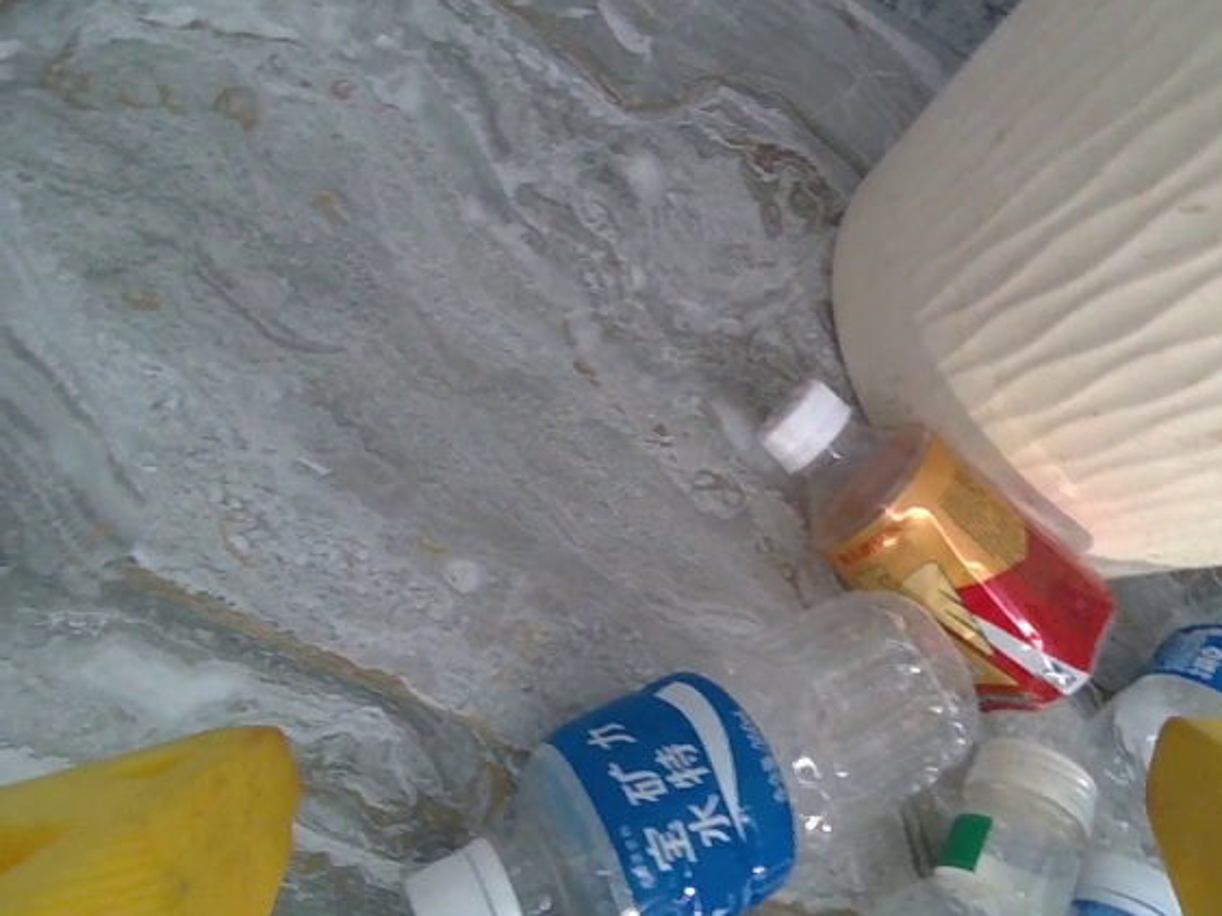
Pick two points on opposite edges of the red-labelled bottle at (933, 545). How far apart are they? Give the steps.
Actual size ≈ 13.2 cm
Edge pixels: (779, 412), (1086, 677)
Size in the image = √((1086 − 779)² + (677 − 412)²) = 406 px
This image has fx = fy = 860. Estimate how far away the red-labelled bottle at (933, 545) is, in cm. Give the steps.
Depth = focal length × actual size / size in the image = 860 × 13.2 / 406 = 28.0 cm
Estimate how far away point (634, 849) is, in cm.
19.4
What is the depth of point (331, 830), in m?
0.222
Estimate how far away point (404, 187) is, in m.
0.288
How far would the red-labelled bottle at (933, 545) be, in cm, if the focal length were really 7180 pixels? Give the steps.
Depth = focal length × actual size / size in the image = 7180 × 13.2 / 406 = 233.4 cm
